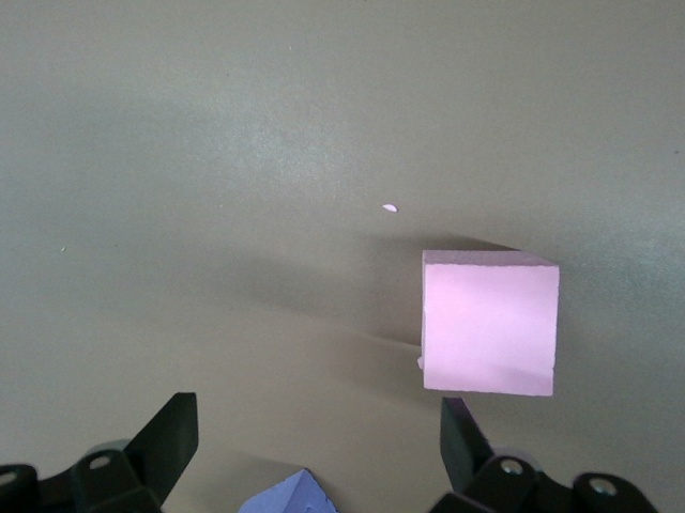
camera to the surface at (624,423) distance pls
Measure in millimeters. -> 246 mm
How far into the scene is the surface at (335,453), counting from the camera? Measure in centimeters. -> 28.2 cm
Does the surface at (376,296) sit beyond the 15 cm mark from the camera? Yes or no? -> yes
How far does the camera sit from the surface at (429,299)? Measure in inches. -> 7.6 in
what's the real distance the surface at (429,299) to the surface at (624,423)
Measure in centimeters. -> 15.9 cm
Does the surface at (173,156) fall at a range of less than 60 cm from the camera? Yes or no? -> yes
